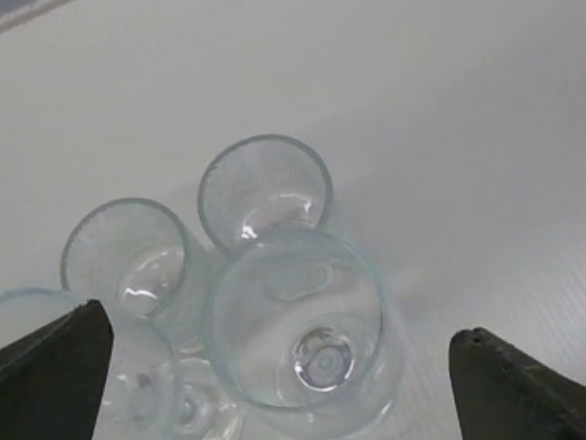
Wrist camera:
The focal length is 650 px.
point [446, 22] depth value (cm) = 47.3
point [255, 42] depth (from camera) (cm) = 49.1
point [523, 374] camera depth (cm) = 10.7
